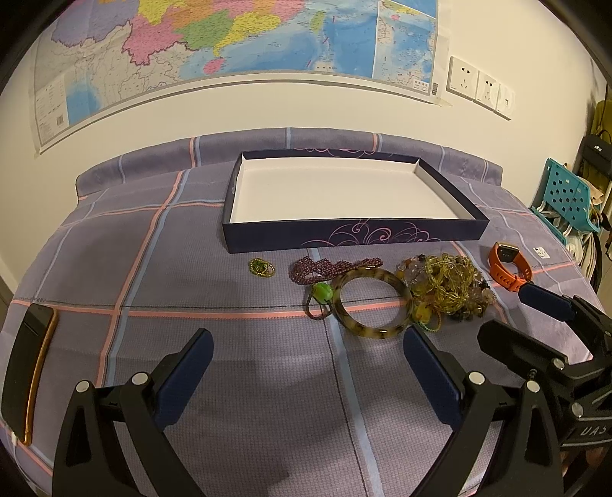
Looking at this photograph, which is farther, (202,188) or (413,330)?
(202,188)

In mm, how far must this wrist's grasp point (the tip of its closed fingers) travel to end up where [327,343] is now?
28

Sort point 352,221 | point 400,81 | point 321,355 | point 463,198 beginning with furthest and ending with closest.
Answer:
1. point 400,81
2. point 463,198
3. point 352,221
4. point 321,355

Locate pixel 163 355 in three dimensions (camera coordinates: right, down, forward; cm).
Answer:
(-9.7, 6.2, 12.9)

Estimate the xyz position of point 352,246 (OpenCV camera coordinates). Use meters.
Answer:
(0.043, -0.017, 0.217)

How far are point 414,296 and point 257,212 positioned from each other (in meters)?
0.178

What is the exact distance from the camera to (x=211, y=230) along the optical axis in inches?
8.75

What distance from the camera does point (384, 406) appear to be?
0.383 ft

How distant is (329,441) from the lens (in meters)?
0.102

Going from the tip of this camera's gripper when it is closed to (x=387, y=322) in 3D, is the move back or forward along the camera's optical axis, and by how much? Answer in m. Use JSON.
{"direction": "forward", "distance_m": 0.030}

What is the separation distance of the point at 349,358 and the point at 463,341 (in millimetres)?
95

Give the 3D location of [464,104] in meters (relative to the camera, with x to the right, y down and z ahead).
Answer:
(0.357, -0.363, 0.347)

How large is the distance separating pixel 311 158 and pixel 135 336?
12.55 inches

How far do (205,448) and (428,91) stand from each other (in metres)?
0.599

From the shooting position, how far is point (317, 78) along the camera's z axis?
1.036ft

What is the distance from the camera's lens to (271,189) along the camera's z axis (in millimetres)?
284

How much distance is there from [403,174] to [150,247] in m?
0.382

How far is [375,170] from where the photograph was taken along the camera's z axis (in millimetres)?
347

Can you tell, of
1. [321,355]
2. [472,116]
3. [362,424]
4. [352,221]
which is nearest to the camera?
[362,424]

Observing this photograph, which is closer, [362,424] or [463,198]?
[362,424]

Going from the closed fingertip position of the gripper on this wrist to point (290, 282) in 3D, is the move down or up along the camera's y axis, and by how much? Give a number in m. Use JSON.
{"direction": "up", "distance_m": 0.020}

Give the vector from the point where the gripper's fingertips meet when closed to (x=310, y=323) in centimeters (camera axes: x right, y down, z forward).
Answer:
(0.3, 0.6, 2.8)

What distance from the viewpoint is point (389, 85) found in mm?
329

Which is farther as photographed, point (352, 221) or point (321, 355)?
point (352, 221)

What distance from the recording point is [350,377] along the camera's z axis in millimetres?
131

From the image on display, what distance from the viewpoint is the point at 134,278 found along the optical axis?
6.73 inches

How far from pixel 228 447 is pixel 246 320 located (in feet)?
0.285
